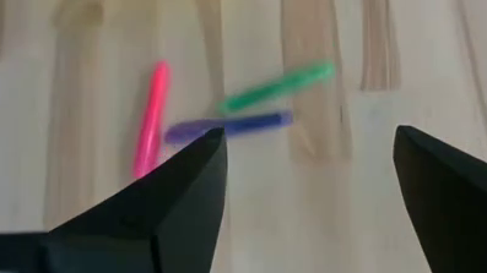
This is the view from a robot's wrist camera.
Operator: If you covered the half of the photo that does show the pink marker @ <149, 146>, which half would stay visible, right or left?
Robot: right
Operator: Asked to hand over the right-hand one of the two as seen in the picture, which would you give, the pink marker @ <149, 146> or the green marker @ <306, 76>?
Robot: the green marker
